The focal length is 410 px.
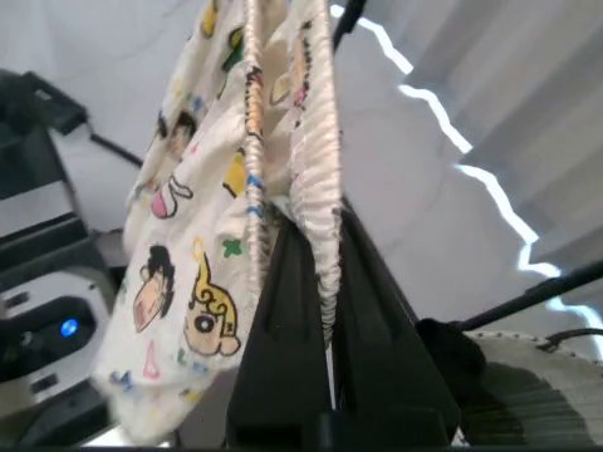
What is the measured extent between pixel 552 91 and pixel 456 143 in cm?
37.7

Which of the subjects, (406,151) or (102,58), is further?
(406,151)

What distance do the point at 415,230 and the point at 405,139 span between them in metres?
0.376

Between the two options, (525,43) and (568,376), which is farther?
(525,43)

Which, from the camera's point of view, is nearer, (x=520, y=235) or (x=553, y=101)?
(x=553, y=101)

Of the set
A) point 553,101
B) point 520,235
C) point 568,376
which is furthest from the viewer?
point 520,235

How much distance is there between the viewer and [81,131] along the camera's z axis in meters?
1.097

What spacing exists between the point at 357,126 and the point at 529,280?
782 mm

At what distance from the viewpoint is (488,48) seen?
140.7cm

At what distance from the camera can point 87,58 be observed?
1.215 m

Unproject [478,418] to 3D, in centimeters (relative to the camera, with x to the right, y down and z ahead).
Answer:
(42.7, 46.8, 99.1)

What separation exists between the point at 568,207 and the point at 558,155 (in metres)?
0.172

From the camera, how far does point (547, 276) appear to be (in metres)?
1.394

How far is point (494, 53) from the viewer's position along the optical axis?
54.55 inches

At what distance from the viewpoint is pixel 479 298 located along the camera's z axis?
127.5cm

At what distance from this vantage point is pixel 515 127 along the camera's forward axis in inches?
54.10

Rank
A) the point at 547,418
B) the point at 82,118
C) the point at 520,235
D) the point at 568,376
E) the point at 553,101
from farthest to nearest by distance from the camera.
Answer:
the point at 520,235
the point at 553,101
the point at 82,118
the point at 547,418
the point at 568,376

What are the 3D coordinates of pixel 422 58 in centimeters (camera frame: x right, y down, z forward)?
(47.1, -65.4, 159.3)

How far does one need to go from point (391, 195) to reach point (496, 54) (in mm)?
596

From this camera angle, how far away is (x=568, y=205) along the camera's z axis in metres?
1.316

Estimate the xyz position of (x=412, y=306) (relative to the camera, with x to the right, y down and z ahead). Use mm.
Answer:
(322, 237, 1192)

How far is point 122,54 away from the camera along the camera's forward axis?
4.146 ft

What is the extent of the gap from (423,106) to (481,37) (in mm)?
306
